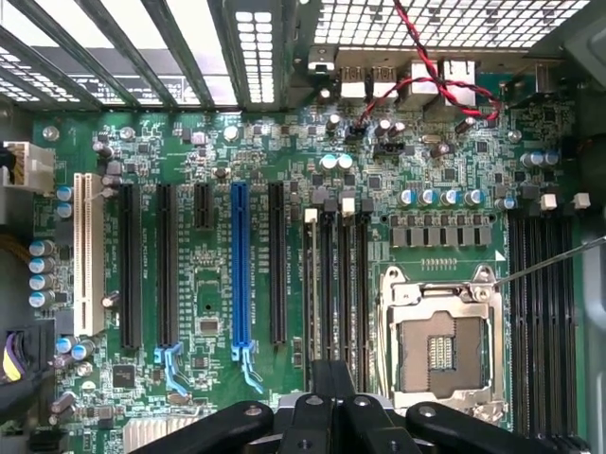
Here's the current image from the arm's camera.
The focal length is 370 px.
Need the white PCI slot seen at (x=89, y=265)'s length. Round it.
Around 9cm long.
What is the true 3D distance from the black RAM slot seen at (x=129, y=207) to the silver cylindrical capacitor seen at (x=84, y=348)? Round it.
The distance is about 8cm.
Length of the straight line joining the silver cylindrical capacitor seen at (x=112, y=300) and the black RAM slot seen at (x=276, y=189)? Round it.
Roughly 11cm in a straight line.
